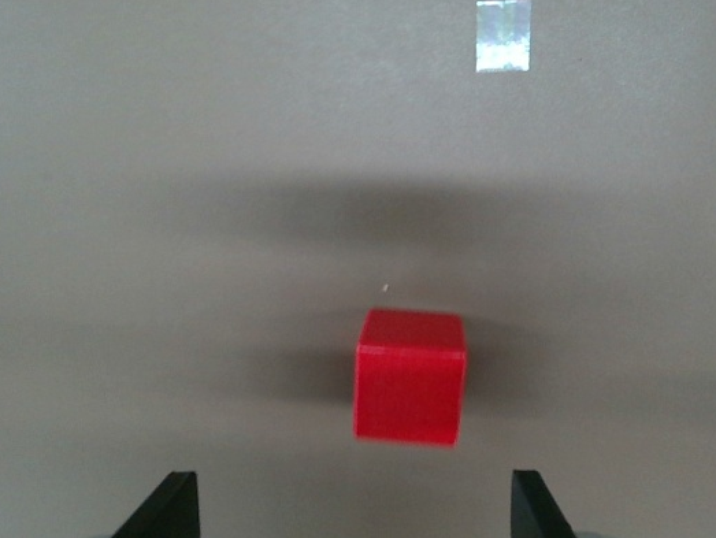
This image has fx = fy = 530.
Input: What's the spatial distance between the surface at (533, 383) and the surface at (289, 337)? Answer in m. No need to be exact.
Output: 0.13 m.
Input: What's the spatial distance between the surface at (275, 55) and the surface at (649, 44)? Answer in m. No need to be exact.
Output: 0.17 m.
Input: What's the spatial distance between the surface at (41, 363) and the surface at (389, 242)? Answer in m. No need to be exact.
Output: 0.21 m.
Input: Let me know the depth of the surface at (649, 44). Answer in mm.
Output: 224 mm.
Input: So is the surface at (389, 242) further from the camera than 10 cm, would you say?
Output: Yep.
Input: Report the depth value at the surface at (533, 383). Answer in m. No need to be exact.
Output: 0.28 m.
